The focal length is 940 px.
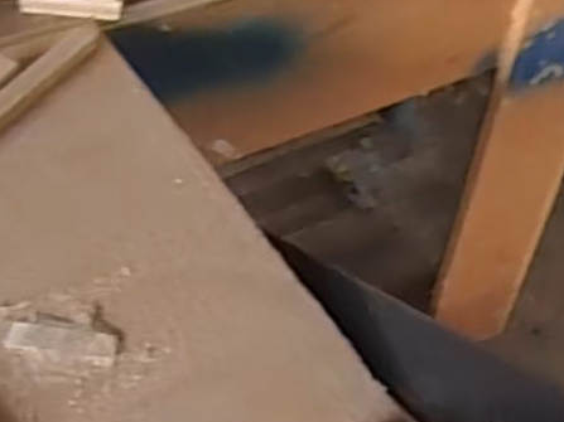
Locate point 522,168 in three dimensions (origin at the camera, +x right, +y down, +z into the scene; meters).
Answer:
(0.311, -0.056, 1.255)

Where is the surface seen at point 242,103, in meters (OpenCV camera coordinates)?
(-0.038, -0.103, 0.900)

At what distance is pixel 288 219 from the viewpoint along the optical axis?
172.3 cm

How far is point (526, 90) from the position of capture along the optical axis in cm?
114.3

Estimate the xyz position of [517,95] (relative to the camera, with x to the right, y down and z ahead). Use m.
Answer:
(0.276, -0.137, 1.136)

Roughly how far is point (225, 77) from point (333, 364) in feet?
1.272

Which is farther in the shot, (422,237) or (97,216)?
(422,237)

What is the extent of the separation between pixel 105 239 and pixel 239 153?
1.183ft

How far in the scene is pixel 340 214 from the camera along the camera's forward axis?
67.66 inches

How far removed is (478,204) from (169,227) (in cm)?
76.1

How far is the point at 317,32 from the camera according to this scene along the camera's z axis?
2.922 feet

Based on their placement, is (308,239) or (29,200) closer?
(29,200)

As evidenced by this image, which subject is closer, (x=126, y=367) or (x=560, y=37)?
(x=126, y=367)

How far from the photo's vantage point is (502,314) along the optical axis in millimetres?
1449

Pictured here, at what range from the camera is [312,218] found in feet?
5.652

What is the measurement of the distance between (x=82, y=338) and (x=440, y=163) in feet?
4.256

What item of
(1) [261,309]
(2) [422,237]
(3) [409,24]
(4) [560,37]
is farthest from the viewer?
(2) [422,237]

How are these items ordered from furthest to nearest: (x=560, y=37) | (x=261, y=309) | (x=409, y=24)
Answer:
(x=560, y=37) → (x=409, y=24) → (x=261, y=309)

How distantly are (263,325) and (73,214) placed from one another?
14.5 cm

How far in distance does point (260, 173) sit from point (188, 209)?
46.02 inches

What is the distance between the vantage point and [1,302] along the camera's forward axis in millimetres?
547

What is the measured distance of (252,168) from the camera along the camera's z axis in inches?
69.72

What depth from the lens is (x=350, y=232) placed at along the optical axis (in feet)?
5.518
